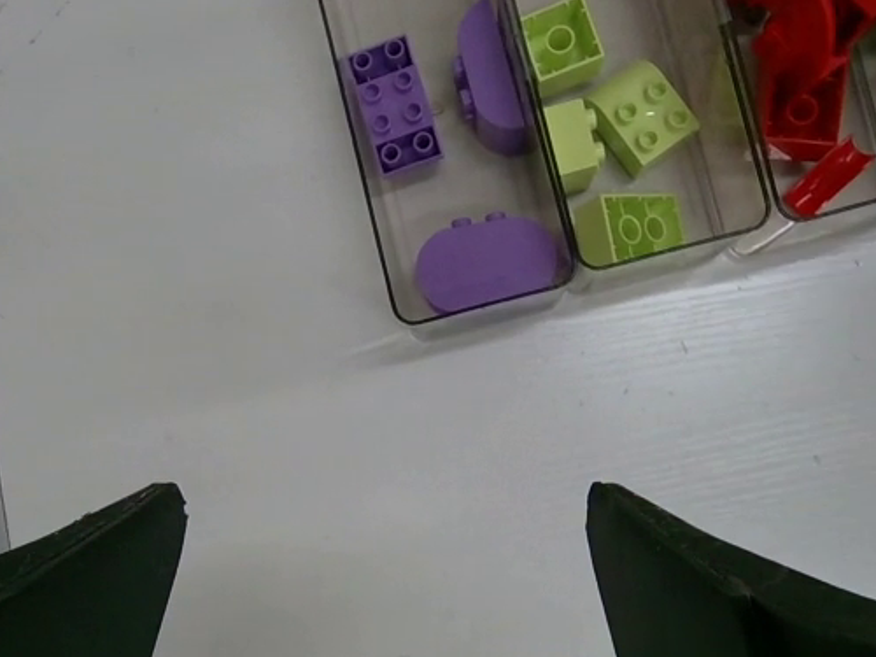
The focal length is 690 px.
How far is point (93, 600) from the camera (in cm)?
11.1
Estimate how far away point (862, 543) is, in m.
0.32
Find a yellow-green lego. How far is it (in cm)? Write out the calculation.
Location: (643, 116)
Edges: (613, 78), (666, 152)
Size in pixels = √((666 − 613)² + (152 − 78)²) = 91 px
True size ≈ 4.3 cm
Distance from the camera = focal length × true size / size in pixels = 690 × 4.3 / 91 = 32.6 cm
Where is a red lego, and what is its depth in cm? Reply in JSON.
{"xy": [843, 163], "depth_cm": 30.1}
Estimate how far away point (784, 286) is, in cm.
32.2
